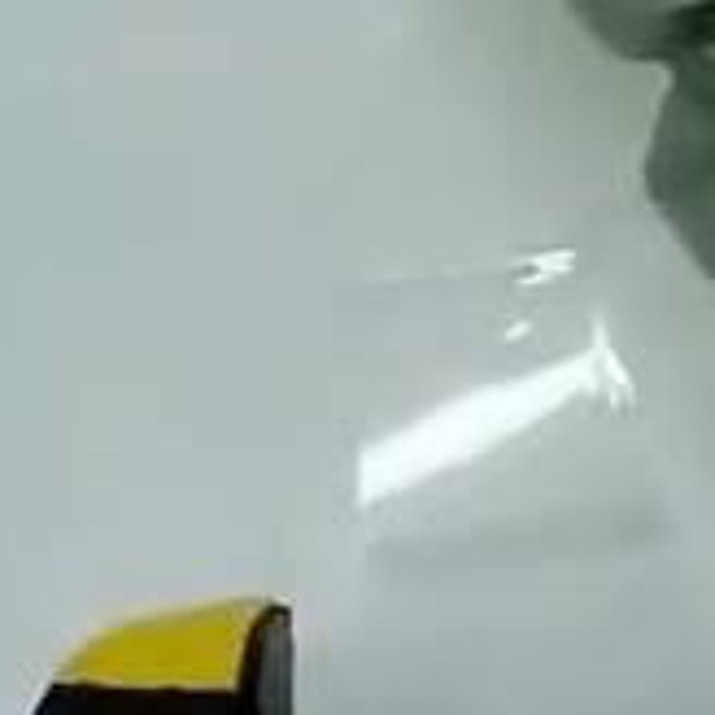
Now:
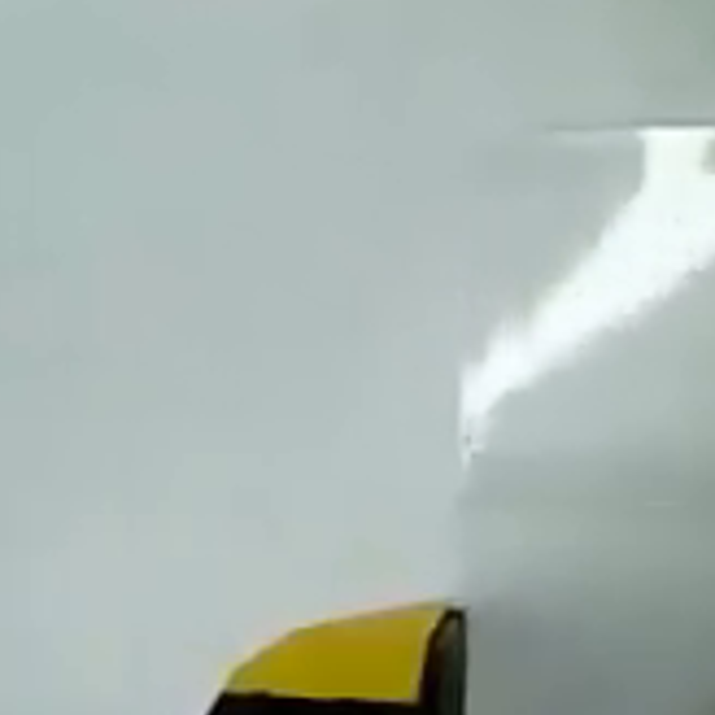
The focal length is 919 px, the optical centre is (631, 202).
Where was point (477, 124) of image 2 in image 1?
[414, 248]
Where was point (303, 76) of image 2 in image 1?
[275, 190]
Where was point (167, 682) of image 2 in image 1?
hidden
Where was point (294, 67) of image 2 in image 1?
[268, 182]
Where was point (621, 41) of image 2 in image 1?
[543, 193]
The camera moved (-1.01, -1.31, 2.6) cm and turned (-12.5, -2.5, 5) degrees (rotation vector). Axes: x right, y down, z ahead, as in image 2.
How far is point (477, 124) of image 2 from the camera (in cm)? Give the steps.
Match in image 1: (414, 248)
Lens distortion: small
With the camera's turn undone = (414, 248) rotated by (12.5, 2.5, -5) degrees = (450, 64)
Disparity in y = 64 − 124 = -60 px
Pixels from centre = 64 − 202 = -138 px
Depth = (focal length × move down − pixels from centre × move ahead) ÷ disparity = (919 × (-1.31) − (-138) × 2.6) ÷ (-60) = (-1203.89 − (-358.8)) ÷ (-60) = -845.09 ÷ (-60) = 14.1 cm
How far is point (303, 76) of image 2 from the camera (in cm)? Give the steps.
Match in image 1: (275, 190)
Lens distortion: too large to triangulate
Depth by eye ≈ 14.8 cm
